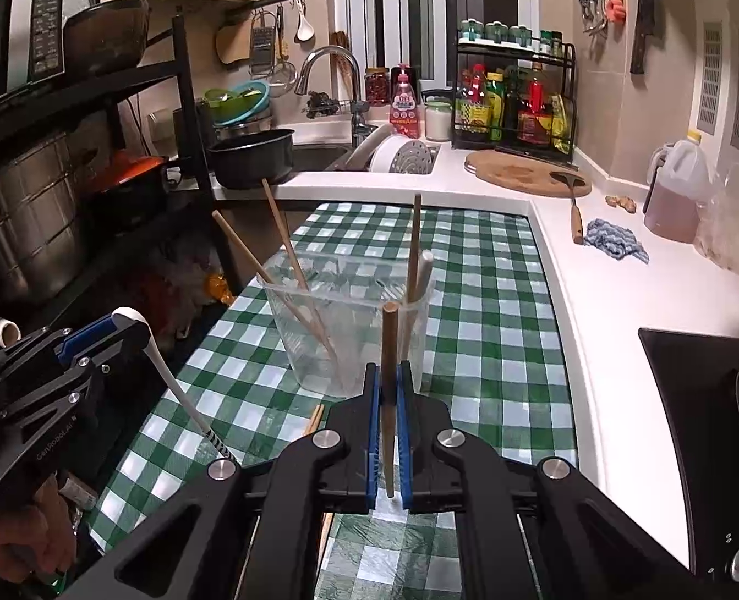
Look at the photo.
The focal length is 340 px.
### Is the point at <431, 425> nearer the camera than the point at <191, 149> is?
yep

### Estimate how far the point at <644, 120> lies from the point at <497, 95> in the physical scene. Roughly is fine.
approximately 20 inches

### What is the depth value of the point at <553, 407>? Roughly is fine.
approximately 13 inches

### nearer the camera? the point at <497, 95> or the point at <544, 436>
the point at <544, 436>

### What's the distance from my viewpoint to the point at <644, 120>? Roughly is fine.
approximately 20 inches

